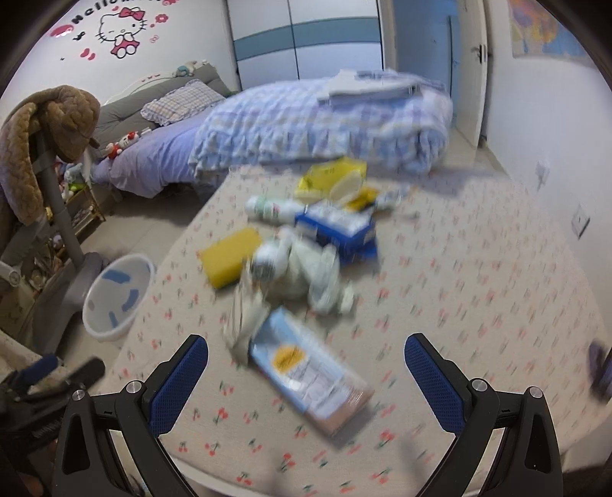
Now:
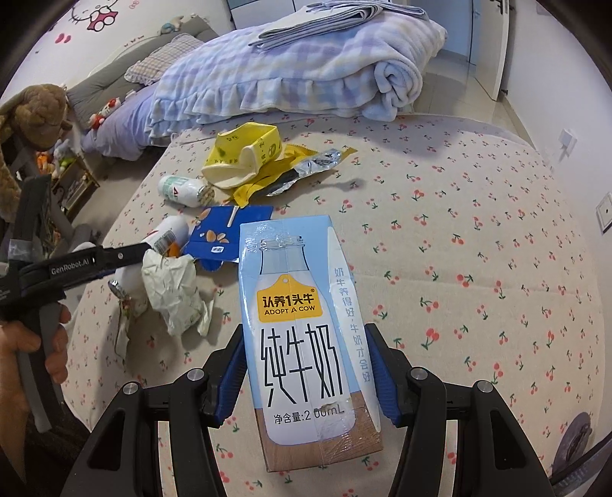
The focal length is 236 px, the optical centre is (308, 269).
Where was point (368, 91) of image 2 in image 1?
[414, 150]
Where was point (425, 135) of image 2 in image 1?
[446, 182]
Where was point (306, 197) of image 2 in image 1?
[386, 223]
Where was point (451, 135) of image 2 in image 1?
[463, 181]
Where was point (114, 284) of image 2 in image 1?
[260, 264]
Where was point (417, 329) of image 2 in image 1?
[482, 293]
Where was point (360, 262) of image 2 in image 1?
[437, 259]
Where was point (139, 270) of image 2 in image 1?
[286, 255]
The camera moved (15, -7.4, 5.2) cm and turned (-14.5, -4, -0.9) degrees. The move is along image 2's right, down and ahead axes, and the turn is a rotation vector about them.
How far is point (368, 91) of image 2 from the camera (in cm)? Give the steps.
Same point in image 1: (414, 150)
Lens distortion: too large to triangulate
Depth by eye ~ 24.2 cm
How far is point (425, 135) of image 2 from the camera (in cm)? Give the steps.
Same point in image 1: (446, 182)
Lens distortion: too large to triangulate
Depth by eye ~ 28.8 cm
